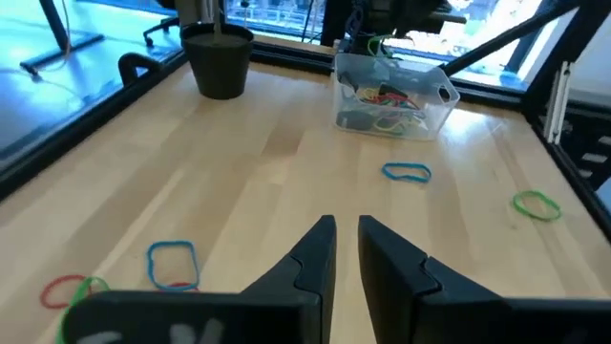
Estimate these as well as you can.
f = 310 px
Given the surface at (158, 68) and the surface at (555, 289), the farther one from the lens is the surface at (158, 68).
From the lens, the surface at (541, 245) is about 38.2 cm away.
The depth of the surface at (83, 48) is 266.4 cm.
The distance between the lens and the surface at (537, 176) is 49.1 cm.
The picture puts the surface at (593, 68) at a depth of 244.6 cm.
The surface at (555, 289) and the surface at (541, 245) sit about 6.2 cm from each other.
